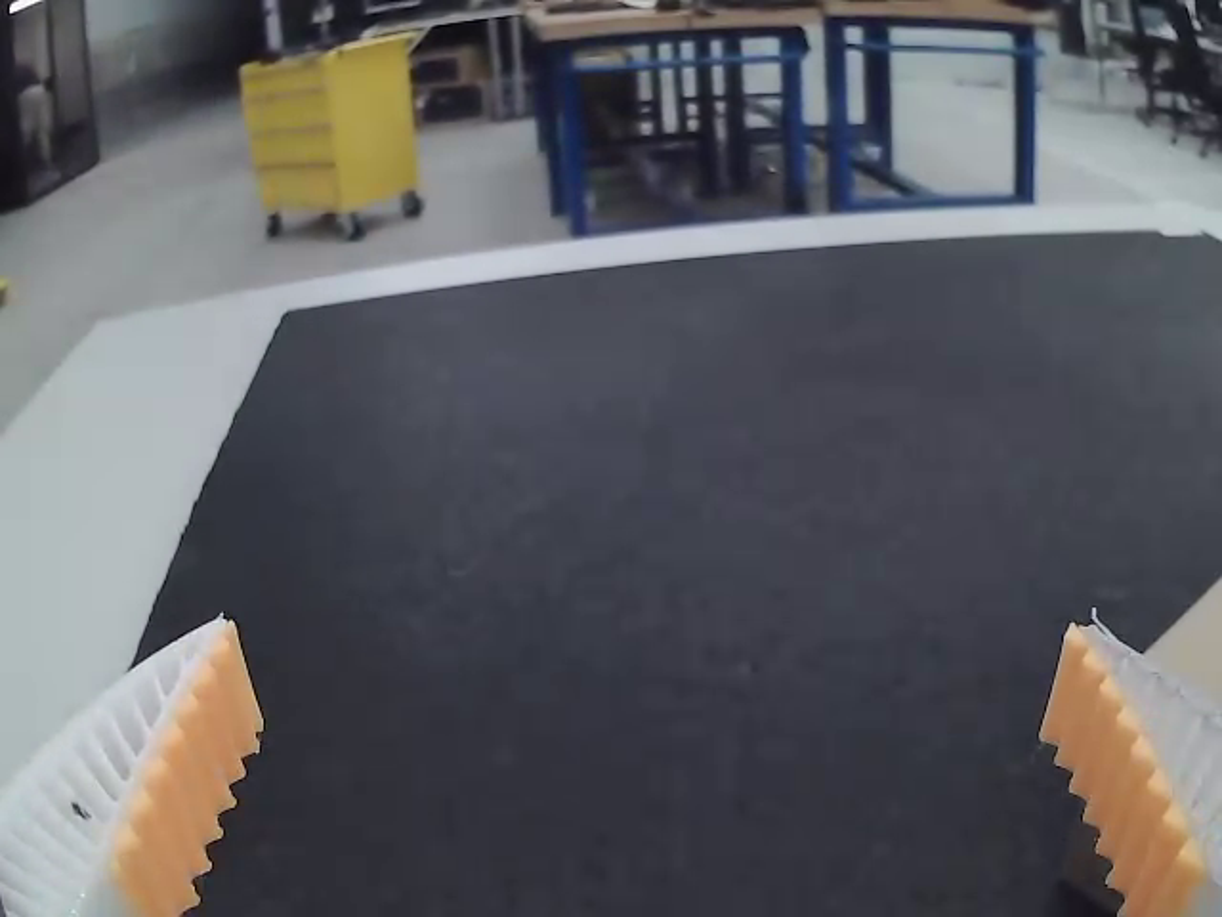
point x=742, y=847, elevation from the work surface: 0.0 centimetres
